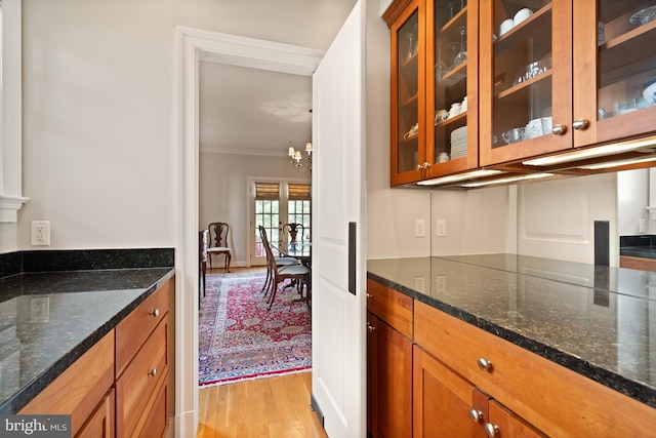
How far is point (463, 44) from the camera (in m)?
1.32
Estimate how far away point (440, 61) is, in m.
1.44
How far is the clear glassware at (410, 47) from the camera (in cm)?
166.3
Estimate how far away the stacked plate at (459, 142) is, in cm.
133.9
